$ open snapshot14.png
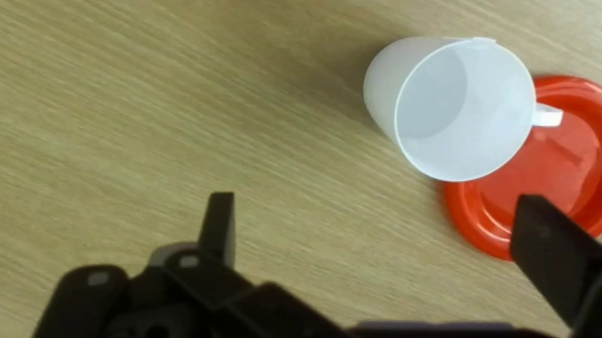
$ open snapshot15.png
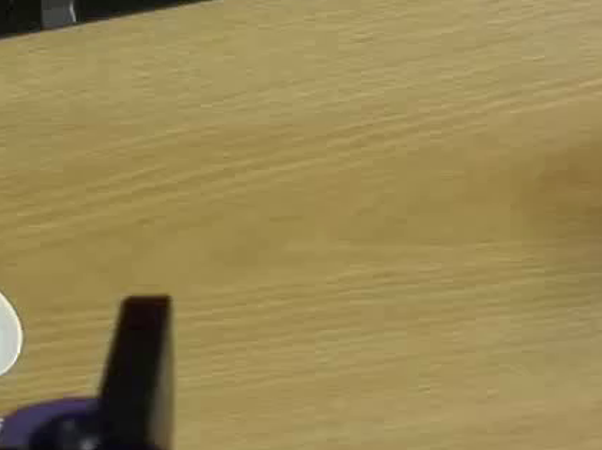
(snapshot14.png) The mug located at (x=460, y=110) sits 34.0 cm from the camera.
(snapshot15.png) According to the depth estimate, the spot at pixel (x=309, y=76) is 59.5 cm from the camera.
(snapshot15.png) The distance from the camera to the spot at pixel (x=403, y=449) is 66.6 cm.
